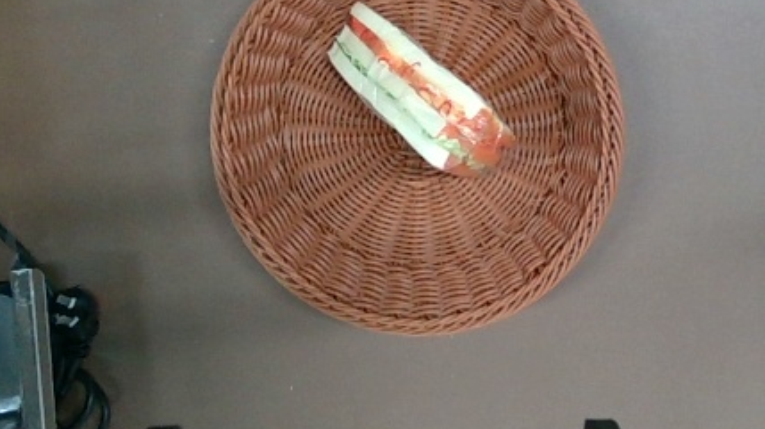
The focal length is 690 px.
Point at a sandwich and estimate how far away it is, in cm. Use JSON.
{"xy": [423, 95], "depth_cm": 43.3}
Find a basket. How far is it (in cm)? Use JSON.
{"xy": [304, 223], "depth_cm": 53.3}
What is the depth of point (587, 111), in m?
0.51
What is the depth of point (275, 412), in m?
0.58
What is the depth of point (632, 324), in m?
0.58
